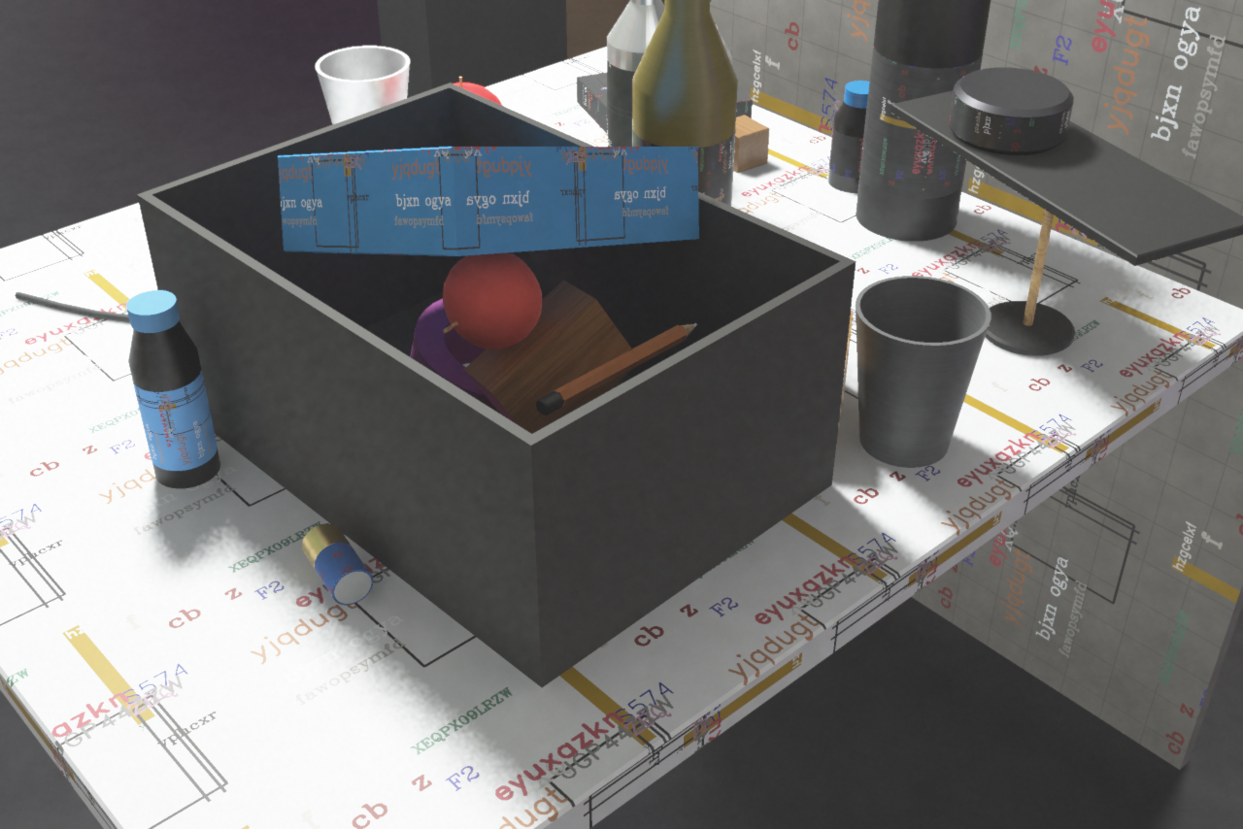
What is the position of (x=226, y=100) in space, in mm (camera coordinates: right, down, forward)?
(-818, -651, 2985)

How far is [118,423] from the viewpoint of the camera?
1.013 meters

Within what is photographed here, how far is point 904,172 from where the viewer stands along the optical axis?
1.195 meters

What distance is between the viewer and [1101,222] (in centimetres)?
94.8

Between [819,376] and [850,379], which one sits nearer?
[819,376]

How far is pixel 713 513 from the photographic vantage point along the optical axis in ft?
2.830

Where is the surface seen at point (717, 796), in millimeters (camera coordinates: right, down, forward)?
(101, 402, 1515)

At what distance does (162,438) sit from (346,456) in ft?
0.478

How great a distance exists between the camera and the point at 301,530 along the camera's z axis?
919mm

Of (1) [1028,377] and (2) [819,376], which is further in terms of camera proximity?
(1) [1028,377]

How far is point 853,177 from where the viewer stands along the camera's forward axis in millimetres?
1293

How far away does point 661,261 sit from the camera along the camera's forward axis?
97.7 cm

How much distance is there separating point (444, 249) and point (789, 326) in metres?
0.205

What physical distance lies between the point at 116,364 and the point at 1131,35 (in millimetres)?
887

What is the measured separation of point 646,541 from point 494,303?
163mm

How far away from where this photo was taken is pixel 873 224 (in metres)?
1.238

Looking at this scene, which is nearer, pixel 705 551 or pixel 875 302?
pixel 705 551
